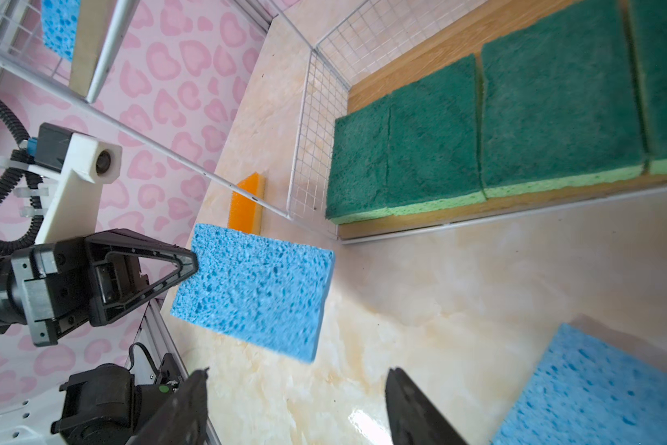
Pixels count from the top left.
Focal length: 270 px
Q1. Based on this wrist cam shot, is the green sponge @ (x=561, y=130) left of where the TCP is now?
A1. No.

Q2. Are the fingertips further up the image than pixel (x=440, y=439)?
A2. Yes.

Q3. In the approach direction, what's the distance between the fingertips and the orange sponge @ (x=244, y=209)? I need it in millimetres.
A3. 354 mm.

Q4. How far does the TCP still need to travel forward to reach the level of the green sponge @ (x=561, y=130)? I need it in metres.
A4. 0.107 m.

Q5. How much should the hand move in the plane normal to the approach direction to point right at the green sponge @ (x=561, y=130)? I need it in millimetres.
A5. Right: 161 mm; up: 64 mm.

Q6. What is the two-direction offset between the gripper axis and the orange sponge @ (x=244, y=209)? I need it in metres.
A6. Left: 0.079 m; down: 0.089 m.

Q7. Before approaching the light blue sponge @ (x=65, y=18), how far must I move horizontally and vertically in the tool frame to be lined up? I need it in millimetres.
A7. Left: 96 mm; up: 110 mm.

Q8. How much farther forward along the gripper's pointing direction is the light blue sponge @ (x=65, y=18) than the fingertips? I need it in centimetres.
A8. 8.1 cm.

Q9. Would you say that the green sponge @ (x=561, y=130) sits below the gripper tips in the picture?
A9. No.

